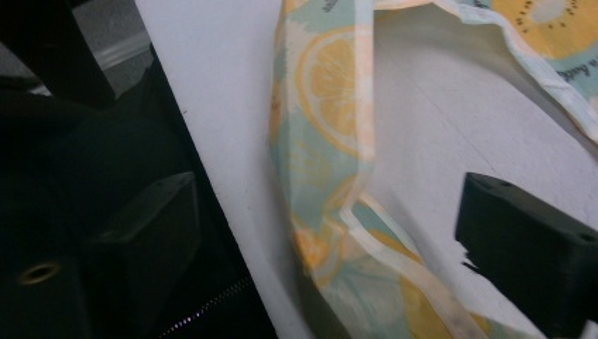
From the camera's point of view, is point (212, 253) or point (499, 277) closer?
point (499, 277)

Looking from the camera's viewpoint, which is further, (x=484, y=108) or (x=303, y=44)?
(x=484, y=108)

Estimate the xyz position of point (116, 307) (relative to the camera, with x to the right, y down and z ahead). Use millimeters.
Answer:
(-36, 27, 61)

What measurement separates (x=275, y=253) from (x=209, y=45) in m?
0.12

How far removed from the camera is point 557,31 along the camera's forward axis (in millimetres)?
138

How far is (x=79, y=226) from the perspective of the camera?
17.5 centimetres

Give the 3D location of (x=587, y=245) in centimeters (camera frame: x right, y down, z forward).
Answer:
(5.4, 1.4, 5.7)

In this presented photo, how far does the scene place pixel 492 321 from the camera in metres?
0.11

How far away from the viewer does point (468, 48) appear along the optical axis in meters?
0.16

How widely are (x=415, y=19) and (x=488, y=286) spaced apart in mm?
140

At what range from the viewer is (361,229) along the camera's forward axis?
0.10 m

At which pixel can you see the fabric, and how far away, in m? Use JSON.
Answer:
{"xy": [574, 69], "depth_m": 0.134}

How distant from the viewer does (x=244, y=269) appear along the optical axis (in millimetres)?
128

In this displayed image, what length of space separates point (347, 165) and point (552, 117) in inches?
4.08

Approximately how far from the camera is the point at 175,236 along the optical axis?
79mm

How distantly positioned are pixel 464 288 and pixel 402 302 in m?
0.04

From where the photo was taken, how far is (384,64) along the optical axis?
159mm
